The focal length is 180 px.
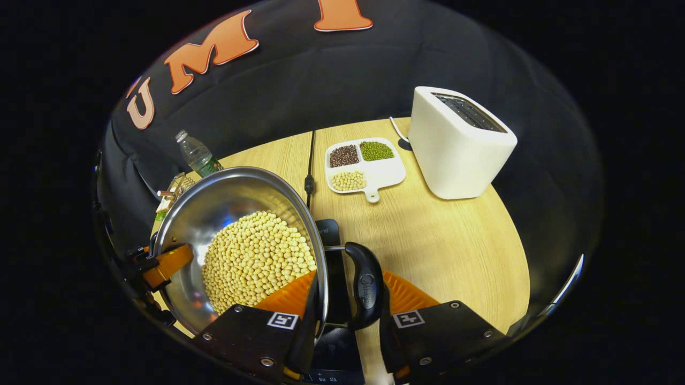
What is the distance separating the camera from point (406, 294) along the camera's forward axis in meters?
0.088

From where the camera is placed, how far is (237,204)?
20.4 centimetres

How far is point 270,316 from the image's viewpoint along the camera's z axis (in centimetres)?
5.9

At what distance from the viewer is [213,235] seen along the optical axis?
19.9 cm

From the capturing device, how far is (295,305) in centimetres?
7.9

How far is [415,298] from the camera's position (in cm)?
8.2

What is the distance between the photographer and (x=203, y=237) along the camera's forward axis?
18.9 centimetres
